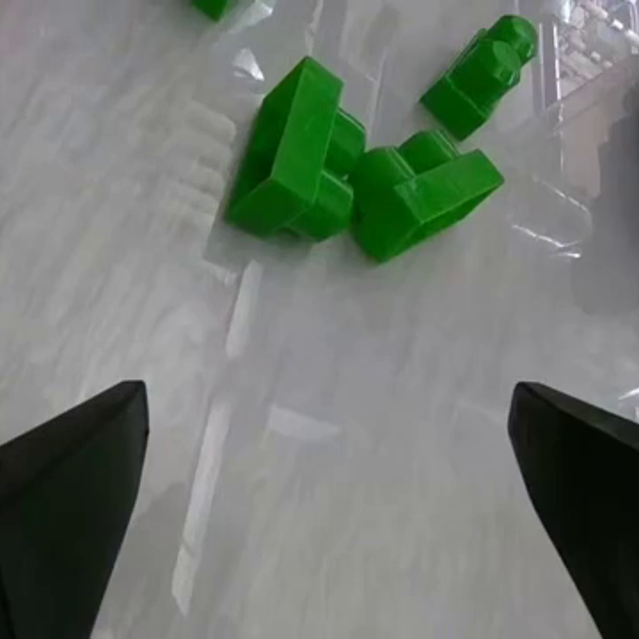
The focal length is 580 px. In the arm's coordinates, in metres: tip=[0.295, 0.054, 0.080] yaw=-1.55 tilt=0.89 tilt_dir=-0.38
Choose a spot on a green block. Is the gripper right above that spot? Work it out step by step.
Green block: pixel (290, 196)
Going straight down, the gripper lands at: (193, 484)
Error right in the image: about 0.017 m
Error up in the image: about 0.091 m
Image right, in the arm's axes = (cos(yaw), sin(yaw)) = (cos(-1.55), sin(-1.55)) = (0.021, -1.000)
Image up, in the arm's axes = (-sin(yaw), cos(yaw)) = (1.000, 0.021)
Move = error right * image right + error up * image up = 0.017 * (0.021, -1.000) + 0.091 * (1.000, 0.021) = (0.091, -0.015) m
New position = tip + move = (0.295, 0.054) + (0.091, -0.015) = (0.386, 0.039) m
Distance to move = sqrt(0.091^2 + (-0.015)^2) = 0.092 m
Lined up (within 0.02 m)? 0.092 >= 0.02, so no
